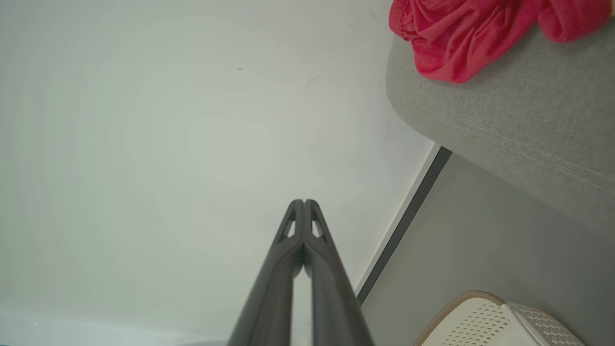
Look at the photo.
Tell which is farther away: the point at (332,206) or the clothing at (456,38). Tell me briefly.
I think the point at (332,206).

Does the point at (287,190) fall at a range of less than 40 centimetres from the camera? Reply YES or NO.
NO

30 centimetres — is the point at (465,208) closer than that to the camera? Reply YES or NO.
NO

Camera-to-point at (158,286) range? A rough figure will do. Tell me briefly.
Roughly 81 centimetres.

Need the farther of the point at (315,191) and the point at (437,62) from the camera. Tell me briefly.
The point at (315,191) is more distant.

